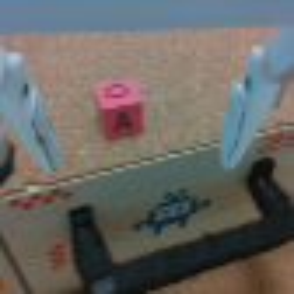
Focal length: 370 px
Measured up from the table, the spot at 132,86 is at 4 cm.
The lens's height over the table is 24 cm.
